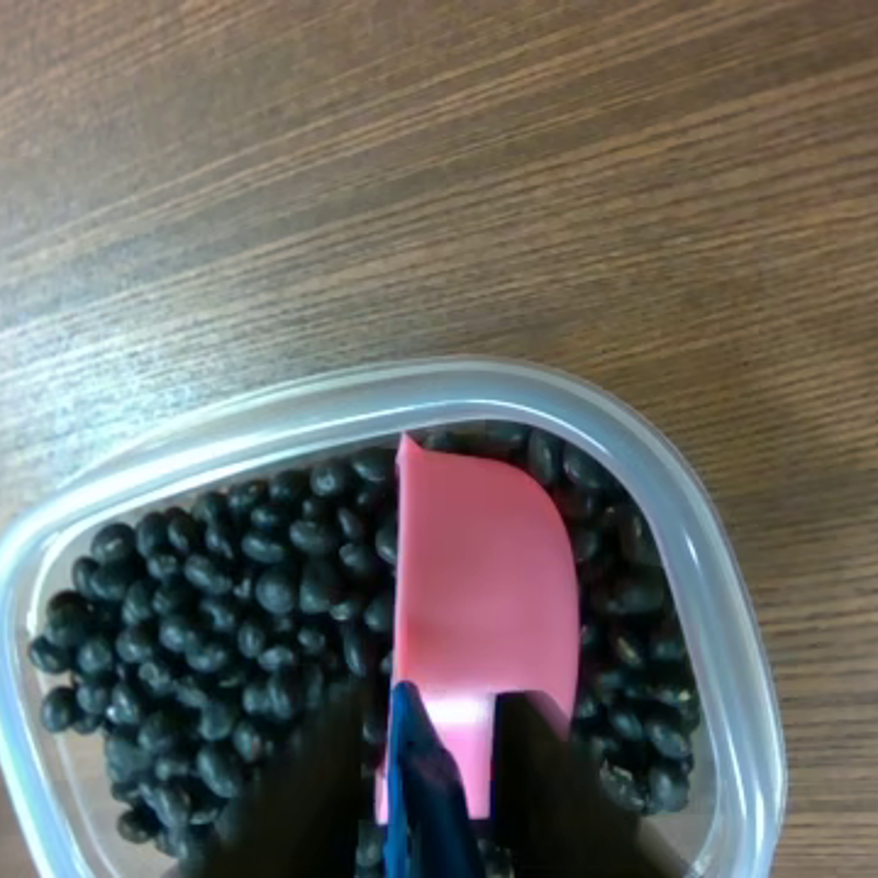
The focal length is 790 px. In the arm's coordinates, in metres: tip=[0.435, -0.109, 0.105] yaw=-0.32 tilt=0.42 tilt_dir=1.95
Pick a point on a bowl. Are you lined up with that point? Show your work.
Bowl: at (296, 423)
Where the gripper would land: (563, 525)
Error right in the picture ≈ -0.040 m
Error up in the picture ≈ 0.031 m
Picture right, in the arm's axes = (cos(yaw), sin(yaw)) = (cos(-0.32), sin(-0.32)) = (0.949, -0.315)
Picture up, in the arm's axes = (-sin(yaw), cos(yaw)) = (0.315, 0.949)
Move = error right × picture right + error up × picture up = -0.040 × (0.949, -0.315) + 0.031 × (0.315, 0.949) = (-0.028, 0.042) m
Target = tip + move = (0.435, -0.109) + (-0.028, 0.042) = (0.407, -0.067) m
Length of the move = √((-0.028)² + 0.042²) = 0.050 m
Lined up (within 0.02 m)? 0.050 ≥ 0.02, so no
